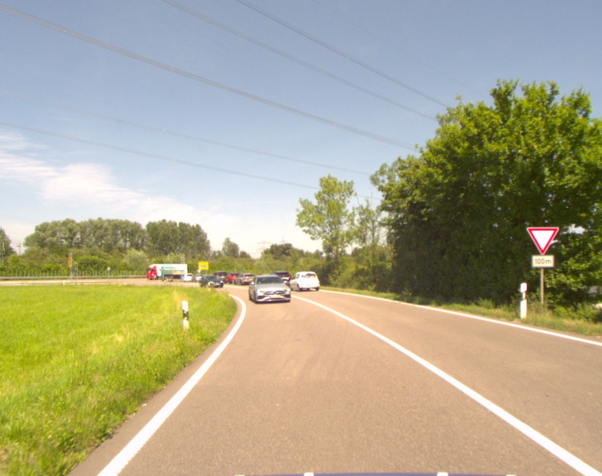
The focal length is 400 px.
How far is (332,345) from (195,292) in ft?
94.9

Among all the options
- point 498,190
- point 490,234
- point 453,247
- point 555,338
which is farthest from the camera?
point 453,247

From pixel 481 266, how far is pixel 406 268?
7.39 metres

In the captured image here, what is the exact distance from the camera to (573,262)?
454 inches

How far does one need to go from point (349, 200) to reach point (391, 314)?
25.5m

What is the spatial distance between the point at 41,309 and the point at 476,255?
27.5 meters

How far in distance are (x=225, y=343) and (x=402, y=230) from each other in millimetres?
16089

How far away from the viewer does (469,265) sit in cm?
1641

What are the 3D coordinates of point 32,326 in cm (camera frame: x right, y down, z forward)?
(-1243, 416, 1838)

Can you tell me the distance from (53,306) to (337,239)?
22.9 m

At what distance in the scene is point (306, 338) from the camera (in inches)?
386

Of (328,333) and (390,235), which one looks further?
(390,235)

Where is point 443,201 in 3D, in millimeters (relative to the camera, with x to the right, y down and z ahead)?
(5919, -1471, 16368)

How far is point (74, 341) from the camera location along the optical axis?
1541 centimetres

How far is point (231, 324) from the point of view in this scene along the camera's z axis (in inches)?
508

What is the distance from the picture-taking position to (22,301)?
3298cm

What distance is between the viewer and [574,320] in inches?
446

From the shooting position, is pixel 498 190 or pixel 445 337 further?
pixel 498 190

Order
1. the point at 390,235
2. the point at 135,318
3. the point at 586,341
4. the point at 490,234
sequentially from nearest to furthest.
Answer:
the point at 586,341
the point at 490,234
the point at 135,318
the point at 390,235

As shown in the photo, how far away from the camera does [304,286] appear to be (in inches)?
1157

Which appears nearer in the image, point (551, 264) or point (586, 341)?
point (586, 341)

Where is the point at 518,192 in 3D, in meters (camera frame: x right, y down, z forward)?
(6.45, -1.31, 11.70)

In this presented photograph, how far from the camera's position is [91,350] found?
45.2 feet
